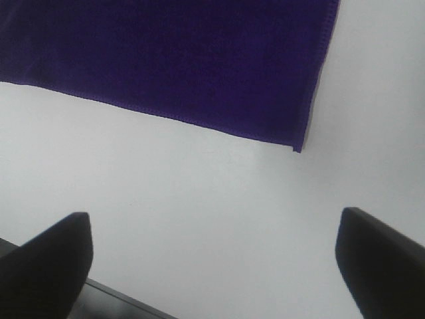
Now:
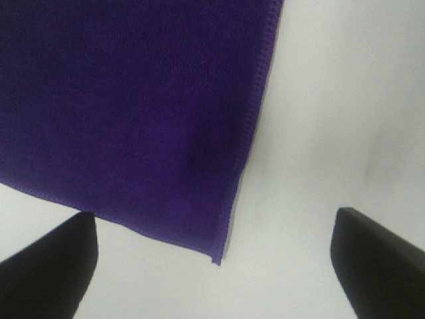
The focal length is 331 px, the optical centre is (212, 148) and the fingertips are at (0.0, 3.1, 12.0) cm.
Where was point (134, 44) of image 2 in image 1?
out of view
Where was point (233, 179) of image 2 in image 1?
[313, 73]
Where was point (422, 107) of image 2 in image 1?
out of view
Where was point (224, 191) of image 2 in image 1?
[304, 85]
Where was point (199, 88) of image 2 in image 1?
out of view
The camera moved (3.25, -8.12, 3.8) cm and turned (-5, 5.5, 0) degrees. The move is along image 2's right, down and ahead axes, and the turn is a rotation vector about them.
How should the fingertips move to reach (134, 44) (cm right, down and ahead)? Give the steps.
In image 1: out of view, so can't triangulate
Depth by eye ≈ 16.4 cm
Right of the camera = (x − centre x) × depth / focal length = (134 − 212) × 16.4 / 331 = -3.9 cm
Down from the camera = (y − centre y) × depth / focal length = (44 − 148) × 16.4 / 331 = -5.2 cm
Offset = (right, down, depth) − fingertips = (-3.9, -5.2, 16.4) − (0.0, 3.1, 12.0) = (-3.9, -8.3, 4.4) cm
Between the fingers? no
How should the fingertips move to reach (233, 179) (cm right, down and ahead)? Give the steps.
In image 1: (313, 73)
Lens distortion: small
With the camera's turn undone = (313, 73) rotated by (5, -5.5, 0) degrees = (281, 44)
Disparity in y = 44 − 179 = -135 px
Pixels from centre = 44 − 148 = -104 px
Depth = (focal length × move down − pixels from centre × move ahead) / disparity = (331 × (-8.12) − (-104) × 3.8) / (-135) = (-2687.72 − (-395.2)) / (-135) = -2292.52 / (-135) = 17.0 cm
Right of the camera = (x − centre x) × depth / focal length = (233 − 212) × 17.0 / 331 = 1.1 cm
Down from the camera = (y − centre y) × depth / focal length = (179 − 148) × 17.0 / 331 = 1.6 cm
Offset = (right, down, depth) − fingertips = (1.1, 1.6, 17.0) − (0.0, 3.1, 12.0) = (1.1, -1.5, 5.0) cm
Between the fingers? no
